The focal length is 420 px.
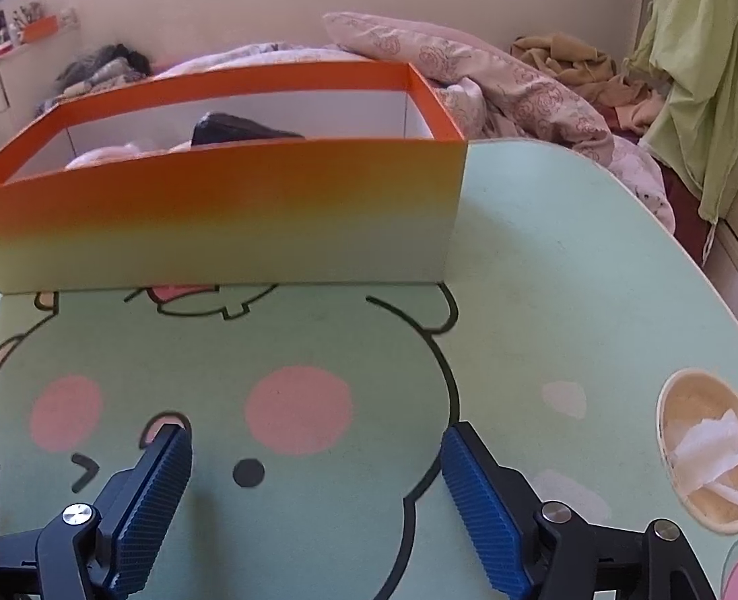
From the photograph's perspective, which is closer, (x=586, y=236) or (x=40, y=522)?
(x=40, y=522)

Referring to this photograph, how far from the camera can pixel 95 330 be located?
0.154 metres

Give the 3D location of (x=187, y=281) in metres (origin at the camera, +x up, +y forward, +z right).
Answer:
(0.009, 0.172, -0.080)

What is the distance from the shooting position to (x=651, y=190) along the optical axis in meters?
0.407

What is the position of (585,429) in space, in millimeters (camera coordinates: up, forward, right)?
(-46, 134, 82)

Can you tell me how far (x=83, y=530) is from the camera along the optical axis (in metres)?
0.056

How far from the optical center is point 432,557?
4.03 inches

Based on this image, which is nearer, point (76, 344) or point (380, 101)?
point (76, 344)

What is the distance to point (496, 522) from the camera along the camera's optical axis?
0.076 meters

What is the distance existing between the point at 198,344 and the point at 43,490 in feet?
0.280

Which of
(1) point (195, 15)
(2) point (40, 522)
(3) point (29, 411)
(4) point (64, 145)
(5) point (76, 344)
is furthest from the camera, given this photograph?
(1) point (195, 15)

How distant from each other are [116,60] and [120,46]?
9.3cm

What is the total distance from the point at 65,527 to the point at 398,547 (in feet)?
0.289

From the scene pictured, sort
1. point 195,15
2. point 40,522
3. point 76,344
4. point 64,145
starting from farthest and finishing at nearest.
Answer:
point 195,15
point 64,145
point 76,344
point 40,522

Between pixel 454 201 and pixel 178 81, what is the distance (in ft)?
0.627

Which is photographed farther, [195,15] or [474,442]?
[195,15]

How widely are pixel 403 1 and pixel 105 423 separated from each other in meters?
1.237

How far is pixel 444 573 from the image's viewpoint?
0.324ft

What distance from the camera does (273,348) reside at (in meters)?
0.154

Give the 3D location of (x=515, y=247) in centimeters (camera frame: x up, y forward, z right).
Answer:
(2.8, 20.7, 7.7)

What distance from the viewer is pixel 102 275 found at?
0.537 feet

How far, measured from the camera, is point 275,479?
0.386 feet

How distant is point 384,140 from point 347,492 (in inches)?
4.44
